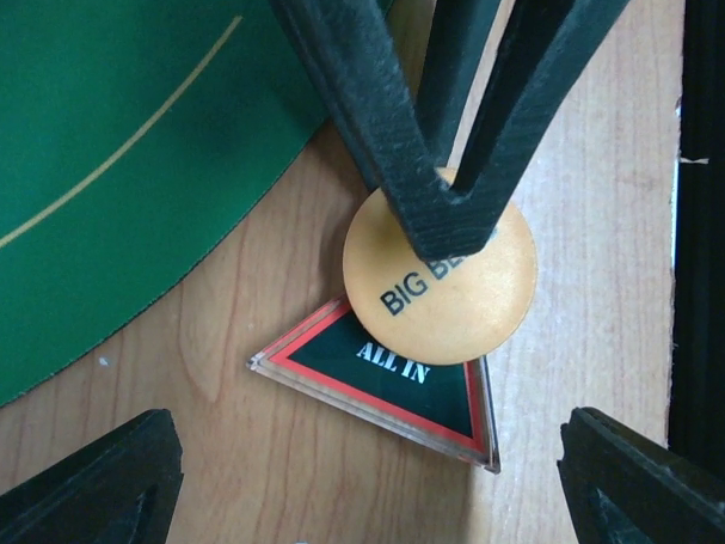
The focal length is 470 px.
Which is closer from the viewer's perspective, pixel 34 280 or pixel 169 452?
pixel 169 452

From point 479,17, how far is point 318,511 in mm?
128

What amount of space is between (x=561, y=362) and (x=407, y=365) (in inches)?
1.74

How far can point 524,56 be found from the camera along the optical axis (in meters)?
0.078

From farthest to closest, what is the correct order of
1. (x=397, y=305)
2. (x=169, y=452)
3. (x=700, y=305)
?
(x=700, y=305) → (x=397, y=305) → (x=169, y=452)

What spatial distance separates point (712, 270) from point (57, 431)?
18.6 cm

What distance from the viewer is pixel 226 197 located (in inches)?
4.89

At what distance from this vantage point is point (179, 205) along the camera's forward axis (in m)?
0.123

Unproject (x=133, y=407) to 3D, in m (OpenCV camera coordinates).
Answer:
(-0.059, 0.035, 0.120)

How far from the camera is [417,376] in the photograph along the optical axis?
0.121 m

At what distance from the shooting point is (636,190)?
0.136 meters

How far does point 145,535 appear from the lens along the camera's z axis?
82 mm

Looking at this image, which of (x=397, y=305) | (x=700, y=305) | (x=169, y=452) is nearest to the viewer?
(x=169, y=452)

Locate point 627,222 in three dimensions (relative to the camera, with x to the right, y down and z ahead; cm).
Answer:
(7.7, -1.4, 13.5)

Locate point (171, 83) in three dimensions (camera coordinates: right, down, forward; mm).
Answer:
(-52, -51, 126)

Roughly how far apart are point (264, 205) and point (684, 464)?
0.346 feet

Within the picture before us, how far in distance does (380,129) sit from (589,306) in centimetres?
8.8

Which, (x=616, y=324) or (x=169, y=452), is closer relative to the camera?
(x=169, y=452)

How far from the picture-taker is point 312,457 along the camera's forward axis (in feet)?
0.399

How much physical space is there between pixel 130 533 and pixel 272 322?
57mm

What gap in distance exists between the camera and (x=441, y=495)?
123 millimetres

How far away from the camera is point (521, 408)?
12.7 cm
